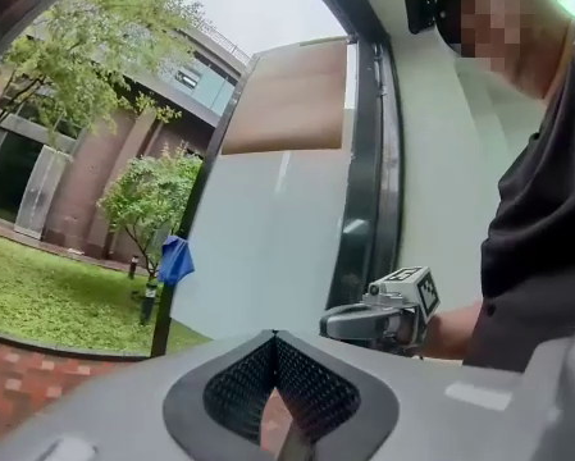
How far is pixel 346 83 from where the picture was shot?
0.775 metres

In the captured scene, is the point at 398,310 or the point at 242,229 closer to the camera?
the point at 398,310

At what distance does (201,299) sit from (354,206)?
0.664 metres

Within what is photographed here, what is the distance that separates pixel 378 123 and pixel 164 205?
2.922 m

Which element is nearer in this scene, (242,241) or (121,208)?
(242,241)

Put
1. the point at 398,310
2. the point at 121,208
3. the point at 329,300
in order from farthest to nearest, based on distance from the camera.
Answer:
the point at 121,208 > the point at 329,300 > the point at 398,310

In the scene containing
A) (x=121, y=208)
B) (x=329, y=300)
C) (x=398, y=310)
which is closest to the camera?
(x=398, y=310)

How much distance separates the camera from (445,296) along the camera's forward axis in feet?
1.611

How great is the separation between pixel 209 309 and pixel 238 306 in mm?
134

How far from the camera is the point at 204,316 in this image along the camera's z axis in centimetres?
66.9

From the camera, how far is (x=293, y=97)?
837 millimetres

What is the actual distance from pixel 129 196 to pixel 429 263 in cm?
348.9

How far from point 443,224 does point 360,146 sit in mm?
391

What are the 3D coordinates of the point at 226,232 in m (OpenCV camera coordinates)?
(-0.247, 0.006, 0.752)

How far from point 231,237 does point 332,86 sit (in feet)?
2.716

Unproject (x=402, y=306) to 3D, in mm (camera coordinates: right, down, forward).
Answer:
(154, 98, 227)

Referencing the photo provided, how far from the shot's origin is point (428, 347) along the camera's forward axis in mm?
243

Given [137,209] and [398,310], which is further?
[137,209]

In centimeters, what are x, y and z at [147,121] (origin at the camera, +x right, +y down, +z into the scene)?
(-436.4, -360.7, 487.4)

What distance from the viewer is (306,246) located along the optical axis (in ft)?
2.104

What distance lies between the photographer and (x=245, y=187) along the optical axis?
0.783m

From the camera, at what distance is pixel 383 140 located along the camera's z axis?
66.7 cm

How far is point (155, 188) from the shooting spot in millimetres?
2587
